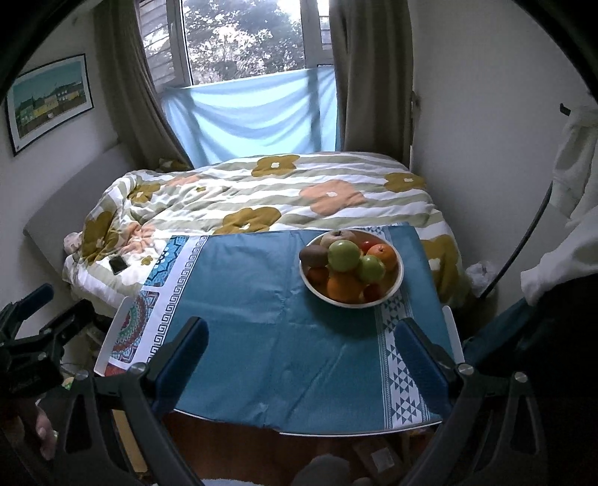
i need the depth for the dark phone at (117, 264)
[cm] 81.1 cm.
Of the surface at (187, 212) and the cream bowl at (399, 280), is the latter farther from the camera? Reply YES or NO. NO.
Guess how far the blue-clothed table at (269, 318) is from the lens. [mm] 392 mm.
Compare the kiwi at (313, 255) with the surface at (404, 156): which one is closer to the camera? The kiwi at (313, 255).
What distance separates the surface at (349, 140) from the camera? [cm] 141.0 cm.
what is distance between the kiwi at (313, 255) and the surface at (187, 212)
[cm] 89.8 cm.
